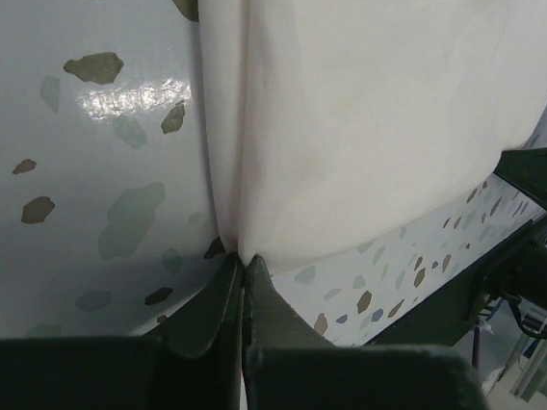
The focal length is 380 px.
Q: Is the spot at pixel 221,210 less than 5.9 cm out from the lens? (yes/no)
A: no
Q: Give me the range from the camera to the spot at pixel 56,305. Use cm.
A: 11.1 cm
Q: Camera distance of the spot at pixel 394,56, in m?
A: 0.150 m
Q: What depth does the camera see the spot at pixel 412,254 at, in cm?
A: 26.5 cm
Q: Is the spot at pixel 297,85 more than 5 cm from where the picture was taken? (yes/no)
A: yes
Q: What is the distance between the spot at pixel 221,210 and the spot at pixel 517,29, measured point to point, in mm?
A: 193 mm
